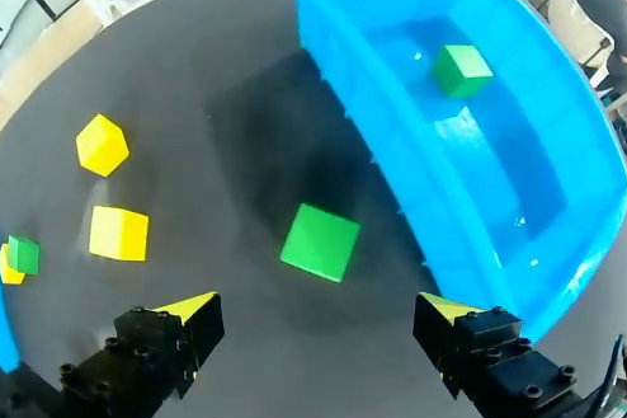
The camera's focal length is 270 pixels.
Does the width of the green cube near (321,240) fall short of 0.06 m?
yes

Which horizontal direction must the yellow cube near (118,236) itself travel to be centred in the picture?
right

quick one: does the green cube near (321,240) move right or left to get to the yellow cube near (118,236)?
left

